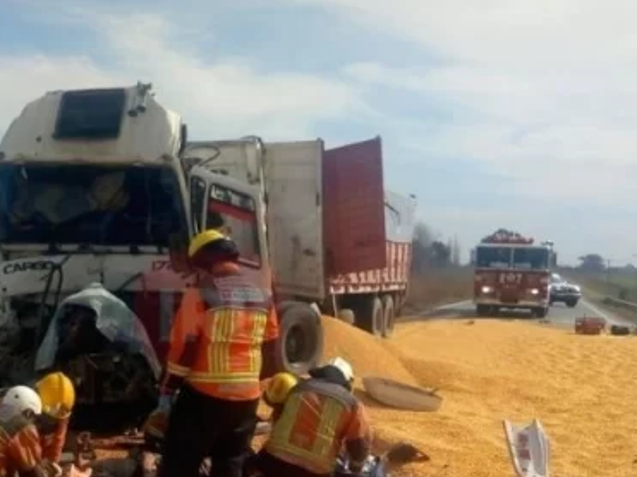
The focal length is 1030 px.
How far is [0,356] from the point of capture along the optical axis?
9469 millimetres

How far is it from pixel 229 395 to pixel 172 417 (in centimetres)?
34

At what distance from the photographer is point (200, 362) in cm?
557

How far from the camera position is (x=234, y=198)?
11066 millimetres

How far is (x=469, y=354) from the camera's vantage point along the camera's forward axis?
1872 centimetres

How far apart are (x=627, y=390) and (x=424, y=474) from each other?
6809 mm

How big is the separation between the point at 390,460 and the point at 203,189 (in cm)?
352

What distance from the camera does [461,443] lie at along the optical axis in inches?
367

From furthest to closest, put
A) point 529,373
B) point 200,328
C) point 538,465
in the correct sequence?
point 529,373, point 538,465, point 200,328

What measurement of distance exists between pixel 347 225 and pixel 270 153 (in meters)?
1.40

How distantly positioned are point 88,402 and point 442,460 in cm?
311

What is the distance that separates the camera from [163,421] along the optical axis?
6.43 m

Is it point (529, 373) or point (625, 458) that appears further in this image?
point (529, 373)

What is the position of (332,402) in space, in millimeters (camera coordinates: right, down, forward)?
(90, 1070, 6709)

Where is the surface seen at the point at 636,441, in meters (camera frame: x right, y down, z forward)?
(2.95, 1.91, 9.86)

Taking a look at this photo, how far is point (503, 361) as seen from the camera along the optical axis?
17.9 m

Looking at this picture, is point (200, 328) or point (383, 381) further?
point (383, 381)

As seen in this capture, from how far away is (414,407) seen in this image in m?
11.3

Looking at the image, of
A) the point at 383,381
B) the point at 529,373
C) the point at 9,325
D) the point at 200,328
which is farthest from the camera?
the point at 529,373

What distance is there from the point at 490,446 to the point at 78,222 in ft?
14.7

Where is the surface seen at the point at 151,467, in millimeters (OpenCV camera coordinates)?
(-1149, 1588, 6978)

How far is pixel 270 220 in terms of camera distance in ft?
42.9

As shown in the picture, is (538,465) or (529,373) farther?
(529,373)
